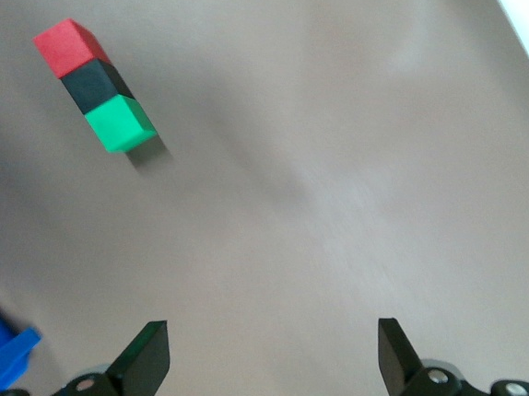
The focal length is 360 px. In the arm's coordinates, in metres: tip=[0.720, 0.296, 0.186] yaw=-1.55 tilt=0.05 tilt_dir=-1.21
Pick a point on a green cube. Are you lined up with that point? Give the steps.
Green cube: pixel (120, 121)
Going straight down, the gripper lands at: (274, 239)
Gap right in the image: about -0.121 m
Gap up in the image: about 0.110 m
Image right, in the arm's axes = (cos(yaw), sin(yaw)) = (cos(-1.55), sin(-1.55)) = (0.021, -1.000)
Image up, in the arm's axes = (-sin(yaw), cos(yaw)) = (1.000, 0.021)
Move = gap right * image right + gap up * image up = -0.121 * (0.021, -1.000) + 0.110 * (1.000, 0.021) = (0.107, 0.123) m
Goal = tip + move = (0.720, 0.296) + (0.107, 0.123) = (0.827, 0.419) m
Distance to move = sqrt(0.107^2 + 0.123^2) = 0.163 m
Lined up (within 0.02 m)? 0.163 >= 0.02, so no
